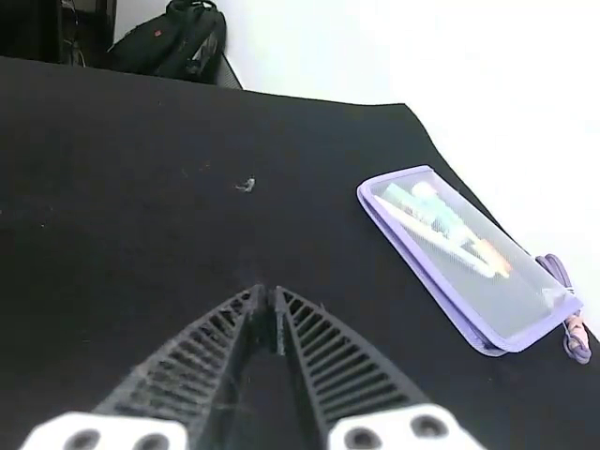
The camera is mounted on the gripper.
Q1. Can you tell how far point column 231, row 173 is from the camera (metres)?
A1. 0.371 metres.

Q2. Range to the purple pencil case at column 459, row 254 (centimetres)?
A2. 40.5 centimetres.

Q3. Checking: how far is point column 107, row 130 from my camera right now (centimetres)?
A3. 35.9 centimetres.

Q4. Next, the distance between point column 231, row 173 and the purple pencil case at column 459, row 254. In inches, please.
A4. 8.9 inches.

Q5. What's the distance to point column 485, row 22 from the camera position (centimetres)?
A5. 54.1 centimetres.

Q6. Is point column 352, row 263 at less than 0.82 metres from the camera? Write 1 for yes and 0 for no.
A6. 1

